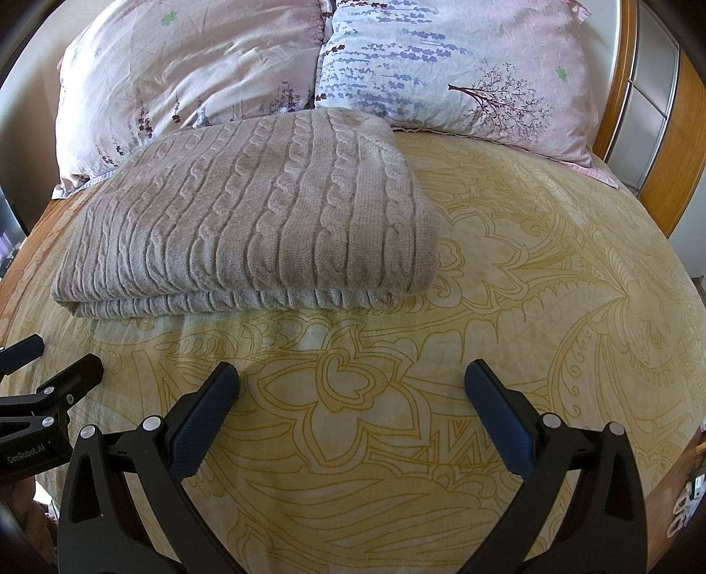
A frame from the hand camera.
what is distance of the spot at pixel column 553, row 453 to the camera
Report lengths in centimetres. About 4.8 cm.
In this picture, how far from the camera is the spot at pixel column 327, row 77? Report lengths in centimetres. About 25.4 cm.
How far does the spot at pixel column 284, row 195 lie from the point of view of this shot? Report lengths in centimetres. About 12.3 cm.
